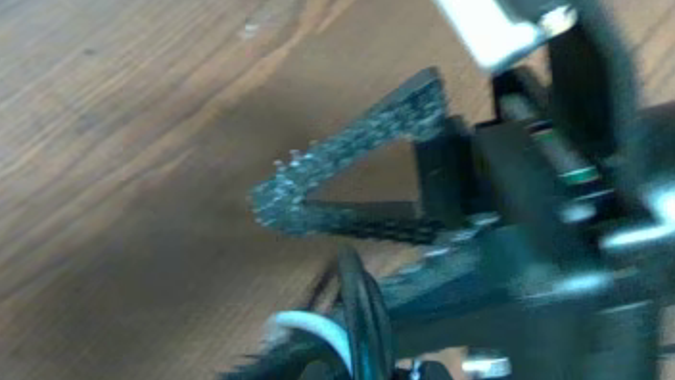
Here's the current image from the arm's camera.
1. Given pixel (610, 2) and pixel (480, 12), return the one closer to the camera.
Pixel (480, 12).
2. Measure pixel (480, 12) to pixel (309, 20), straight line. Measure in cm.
roughly 39 centimetres
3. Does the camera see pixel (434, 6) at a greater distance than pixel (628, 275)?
yes
